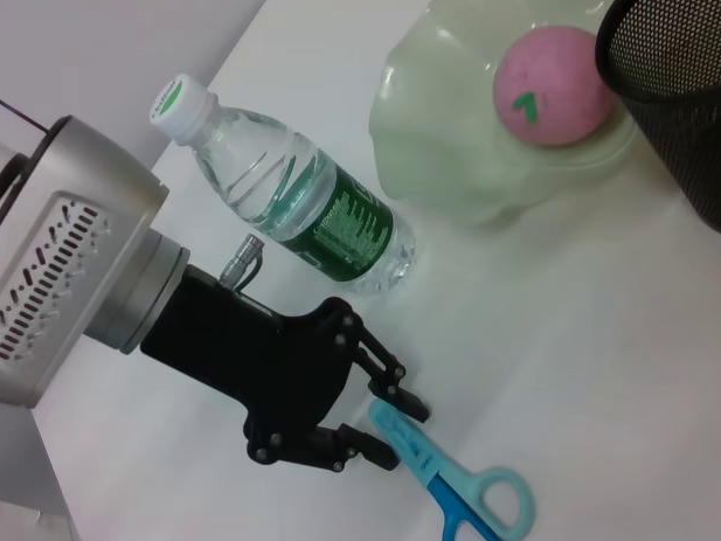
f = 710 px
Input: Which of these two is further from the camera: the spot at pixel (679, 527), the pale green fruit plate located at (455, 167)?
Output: The pale green fruit plate located at (455, 167)
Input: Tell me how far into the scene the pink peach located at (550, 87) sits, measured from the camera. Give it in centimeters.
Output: 37.1 centimeters
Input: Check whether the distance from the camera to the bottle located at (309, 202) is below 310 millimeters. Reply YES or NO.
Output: NO
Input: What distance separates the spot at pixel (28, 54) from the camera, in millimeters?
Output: 755 millimeters
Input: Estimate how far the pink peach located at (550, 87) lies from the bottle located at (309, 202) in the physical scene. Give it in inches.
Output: 5.6 inches
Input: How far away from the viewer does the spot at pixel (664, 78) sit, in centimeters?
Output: 31.3 centimeters
